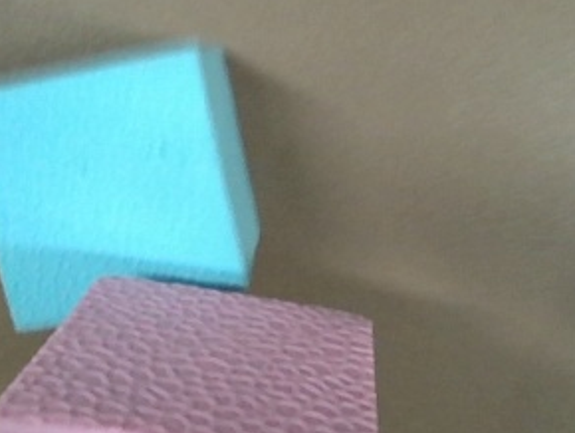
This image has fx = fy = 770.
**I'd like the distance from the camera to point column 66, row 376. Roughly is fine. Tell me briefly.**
Around 12 cm.

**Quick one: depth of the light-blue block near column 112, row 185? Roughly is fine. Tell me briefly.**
I'd say 18 cm.

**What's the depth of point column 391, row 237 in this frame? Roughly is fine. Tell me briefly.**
It's about 24 cm away.

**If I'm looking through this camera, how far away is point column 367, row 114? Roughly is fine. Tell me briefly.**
Approximately 24 cm.

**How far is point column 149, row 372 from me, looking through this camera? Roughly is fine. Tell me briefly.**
Depth: 13 cm.

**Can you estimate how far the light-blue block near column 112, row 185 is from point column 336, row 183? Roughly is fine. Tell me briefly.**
8 cm or so.

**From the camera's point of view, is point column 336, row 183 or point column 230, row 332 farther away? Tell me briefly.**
Looks like point column 336, row 183.

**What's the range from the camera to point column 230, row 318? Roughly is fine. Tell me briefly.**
15 cm or so.

